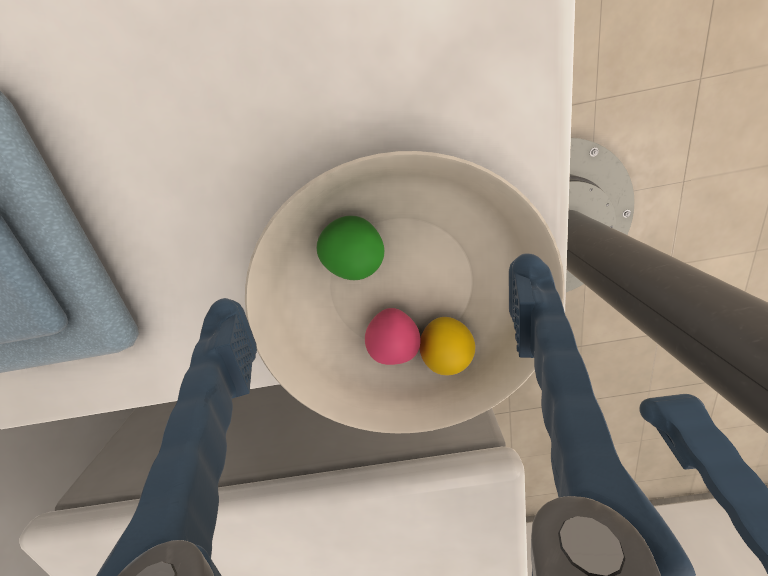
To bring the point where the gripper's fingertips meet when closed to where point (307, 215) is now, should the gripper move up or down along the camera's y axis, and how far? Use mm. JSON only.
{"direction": "up", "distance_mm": 62}

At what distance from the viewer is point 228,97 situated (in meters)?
0.26

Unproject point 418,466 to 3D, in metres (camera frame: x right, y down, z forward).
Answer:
(0.046, 0.240, 0.487)

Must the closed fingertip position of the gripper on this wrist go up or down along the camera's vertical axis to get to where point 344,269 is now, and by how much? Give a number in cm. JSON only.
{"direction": "up", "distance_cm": 2.2}

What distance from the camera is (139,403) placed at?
38.7cm

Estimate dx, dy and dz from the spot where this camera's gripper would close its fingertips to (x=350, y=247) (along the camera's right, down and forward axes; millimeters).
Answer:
(-21, -37, 83)

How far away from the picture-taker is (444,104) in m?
0.27

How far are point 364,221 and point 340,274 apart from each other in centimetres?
4.4

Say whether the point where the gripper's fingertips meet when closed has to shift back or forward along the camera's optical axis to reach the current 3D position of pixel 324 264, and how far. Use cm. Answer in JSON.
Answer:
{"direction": "forward", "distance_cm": 9.7}

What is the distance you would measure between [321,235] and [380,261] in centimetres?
4.8

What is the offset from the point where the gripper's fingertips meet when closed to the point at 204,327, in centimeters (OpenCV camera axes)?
(-7.4, 0.9, -2.0)

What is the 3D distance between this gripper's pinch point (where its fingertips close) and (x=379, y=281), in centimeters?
14.5

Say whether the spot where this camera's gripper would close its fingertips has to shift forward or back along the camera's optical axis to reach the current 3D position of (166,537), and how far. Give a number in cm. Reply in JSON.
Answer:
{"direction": "back", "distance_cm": 10.1}

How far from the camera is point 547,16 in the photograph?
246 mm

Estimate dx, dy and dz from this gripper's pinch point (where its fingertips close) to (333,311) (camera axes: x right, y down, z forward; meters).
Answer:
(-0.043, 0.013, 0.155)

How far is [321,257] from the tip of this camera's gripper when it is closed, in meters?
0.11

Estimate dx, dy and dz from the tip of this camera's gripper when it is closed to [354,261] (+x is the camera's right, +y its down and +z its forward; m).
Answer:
(-0.018, -0.027, 0.084)

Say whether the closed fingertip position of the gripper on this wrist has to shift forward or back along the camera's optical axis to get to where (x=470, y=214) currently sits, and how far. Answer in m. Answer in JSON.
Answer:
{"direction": "forward", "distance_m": 0.109}

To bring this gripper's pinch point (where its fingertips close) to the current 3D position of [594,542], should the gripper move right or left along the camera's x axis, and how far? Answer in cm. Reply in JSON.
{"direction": "right", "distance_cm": 3.8}
